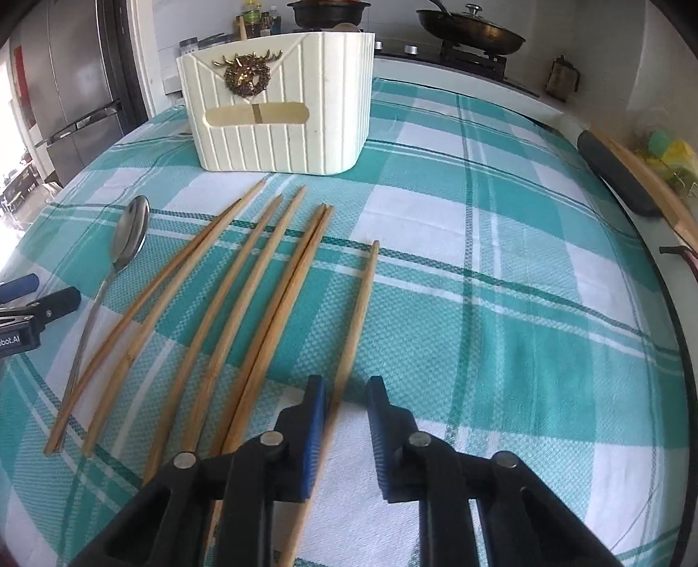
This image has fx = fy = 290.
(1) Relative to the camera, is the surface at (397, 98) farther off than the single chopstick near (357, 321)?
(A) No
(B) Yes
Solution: B
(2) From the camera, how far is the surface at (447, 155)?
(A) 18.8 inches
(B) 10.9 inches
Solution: B
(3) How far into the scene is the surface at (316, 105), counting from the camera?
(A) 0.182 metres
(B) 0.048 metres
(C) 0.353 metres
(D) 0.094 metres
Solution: A
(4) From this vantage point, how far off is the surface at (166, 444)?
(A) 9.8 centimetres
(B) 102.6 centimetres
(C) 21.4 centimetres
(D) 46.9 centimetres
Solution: A
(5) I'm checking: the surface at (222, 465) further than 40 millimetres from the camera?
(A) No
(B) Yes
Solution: B
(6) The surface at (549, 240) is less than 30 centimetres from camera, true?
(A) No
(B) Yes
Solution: B
